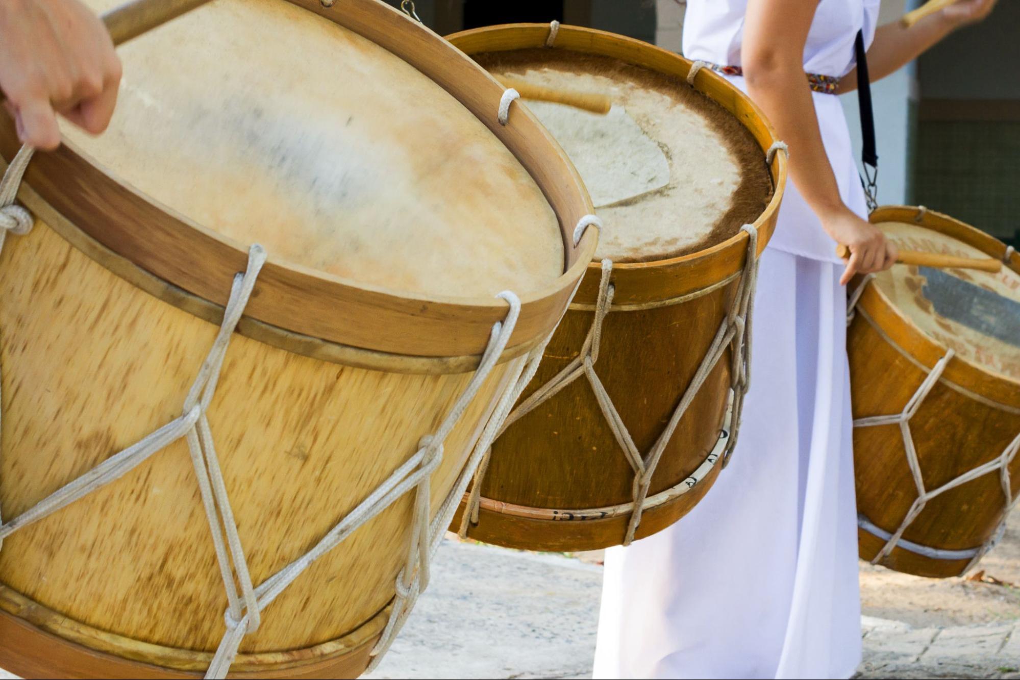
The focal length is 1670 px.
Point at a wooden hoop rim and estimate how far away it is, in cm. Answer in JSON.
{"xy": [708, 84], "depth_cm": 217.8}
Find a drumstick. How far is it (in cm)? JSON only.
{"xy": [938, 260], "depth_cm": 241.9}
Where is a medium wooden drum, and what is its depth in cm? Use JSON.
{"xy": [635, 294], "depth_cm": 190.1}
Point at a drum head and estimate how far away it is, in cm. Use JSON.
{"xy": [648, 153], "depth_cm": 210.5}
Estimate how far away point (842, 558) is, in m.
2.506
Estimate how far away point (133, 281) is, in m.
1.396
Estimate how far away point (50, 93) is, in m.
1.366
